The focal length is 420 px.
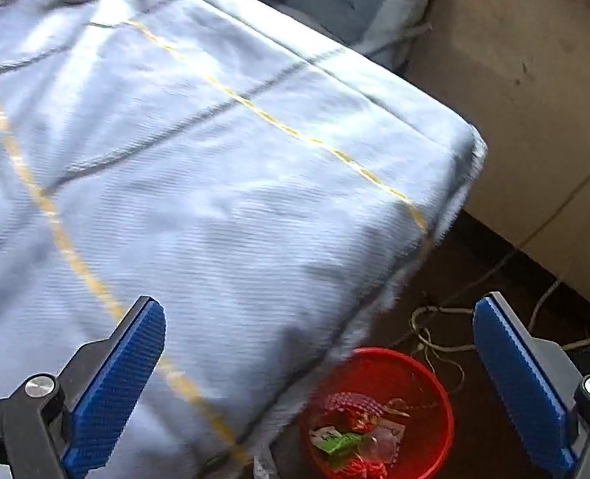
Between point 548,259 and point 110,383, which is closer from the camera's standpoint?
point 110,383

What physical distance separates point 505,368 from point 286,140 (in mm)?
201

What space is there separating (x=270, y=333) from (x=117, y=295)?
68 mm

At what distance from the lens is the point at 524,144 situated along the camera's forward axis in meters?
0.98

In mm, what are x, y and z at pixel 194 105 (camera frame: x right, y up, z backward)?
(-69, 90, -270)

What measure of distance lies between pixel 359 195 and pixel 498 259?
1171 mm

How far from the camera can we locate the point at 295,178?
0.771ft

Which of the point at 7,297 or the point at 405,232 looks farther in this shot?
the point at 405,232

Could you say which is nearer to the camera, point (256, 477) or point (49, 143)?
point (49, 143)

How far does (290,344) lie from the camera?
0.17 metres

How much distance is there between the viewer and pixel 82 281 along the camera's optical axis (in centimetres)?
17.1

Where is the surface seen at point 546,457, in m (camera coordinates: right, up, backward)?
(0.049, -0.046, -0.065)

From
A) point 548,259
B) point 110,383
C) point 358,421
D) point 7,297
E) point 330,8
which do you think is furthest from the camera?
point 548,259

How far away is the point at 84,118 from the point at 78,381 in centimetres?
21.2

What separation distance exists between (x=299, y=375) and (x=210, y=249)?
0.231ft

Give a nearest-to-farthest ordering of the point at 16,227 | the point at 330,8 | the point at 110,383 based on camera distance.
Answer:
the point at 110,383, the point at 16,227, the point at 330,8

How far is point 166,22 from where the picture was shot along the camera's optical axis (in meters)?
0.33

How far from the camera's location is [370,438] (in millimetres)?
579

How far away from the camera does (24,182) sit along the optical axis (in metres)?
0.20

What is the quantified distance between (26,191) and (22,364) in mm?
103

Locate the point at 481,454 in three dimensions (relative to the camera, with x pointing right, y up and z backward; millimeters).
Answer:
(451, -559, -881)

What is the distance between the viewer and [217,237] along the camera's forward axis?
19.9 centimetres

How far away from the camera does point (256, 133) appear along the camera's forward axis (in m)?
0.26
